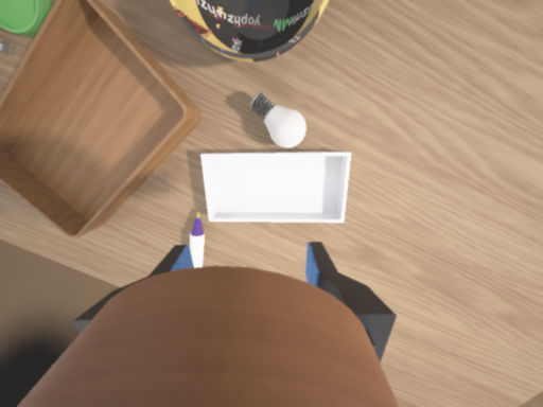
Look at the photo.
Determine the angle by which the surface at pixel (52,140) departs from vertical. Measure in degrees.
90 degrees
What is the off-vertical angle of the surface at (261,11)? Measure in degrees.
90 degrees
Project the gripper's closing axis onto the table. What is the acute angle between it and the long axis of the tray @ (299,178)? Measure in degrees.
0 degrees
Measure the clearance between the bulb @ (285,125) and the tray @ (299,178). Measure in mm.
5 mm
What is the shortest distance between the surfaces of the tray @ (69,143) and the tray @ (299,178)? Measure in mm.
25 mm
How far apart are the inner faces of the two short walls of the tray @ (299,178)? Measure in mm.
131 mm
